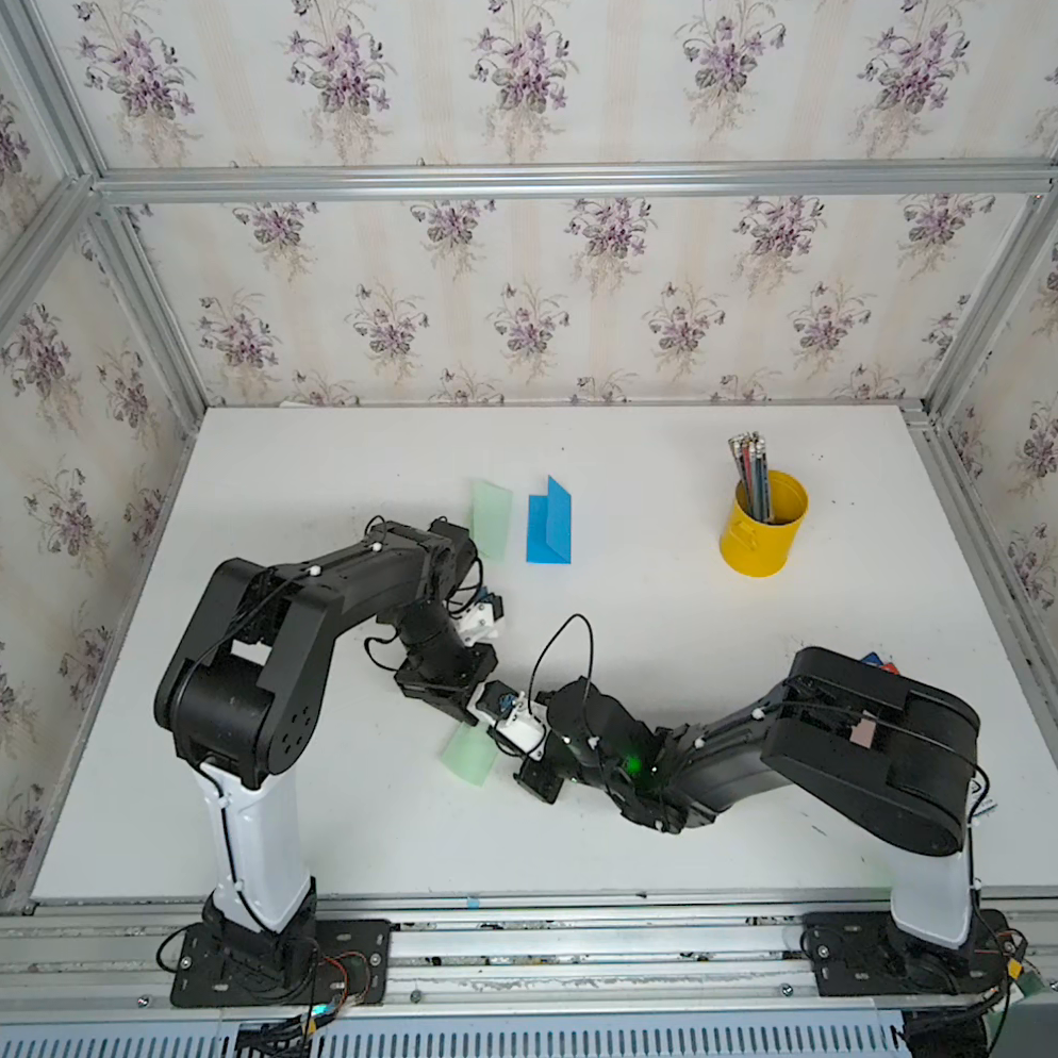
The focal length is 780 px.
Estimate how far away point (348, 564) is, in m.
0.622
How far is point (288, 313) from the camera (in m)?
1.144
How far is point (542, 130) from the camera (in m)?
0.955
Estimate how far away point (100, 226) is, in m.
0.982
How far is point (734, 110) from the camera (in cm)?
94.0
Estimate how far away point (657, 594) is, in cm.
103.1
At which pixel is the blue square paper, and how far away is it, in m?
(548, 528), 1.032 m
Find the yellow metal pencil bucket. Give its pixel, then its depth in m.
(748, 545), 0.970 m
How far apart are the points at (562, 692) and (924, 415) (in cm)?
85.1
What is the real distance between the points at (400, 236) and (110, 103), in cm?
36.1
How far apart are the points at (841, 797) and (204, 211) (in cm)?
99.6
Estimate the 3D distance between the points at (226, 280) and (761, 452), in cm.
77.3
